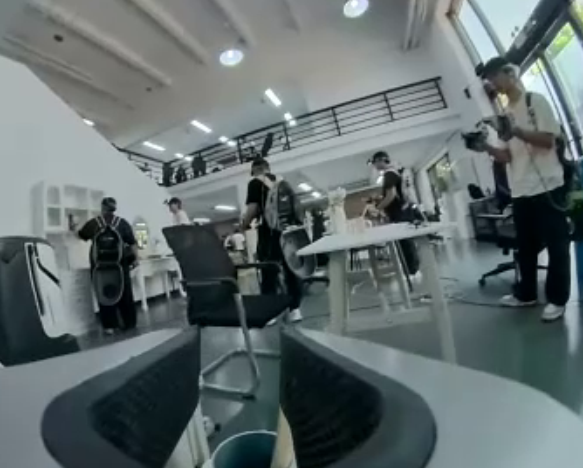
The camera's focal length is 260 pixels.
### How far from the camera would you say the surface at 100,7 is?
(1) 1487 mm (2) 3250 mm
2

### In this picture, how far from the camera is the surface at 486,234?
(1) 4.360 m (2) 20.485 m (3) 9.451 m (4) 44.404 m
1

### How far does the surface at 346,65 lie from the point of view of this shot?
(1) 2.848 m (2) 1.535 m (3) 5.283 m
3

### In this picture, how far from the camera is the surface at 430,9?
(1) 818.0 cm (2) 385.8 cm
2

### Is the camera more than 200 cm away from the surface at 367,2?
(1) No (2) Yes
2

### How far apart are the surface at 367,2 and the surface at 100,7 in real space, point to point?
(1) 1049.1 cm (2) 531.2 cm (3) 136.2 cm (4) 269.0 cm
2

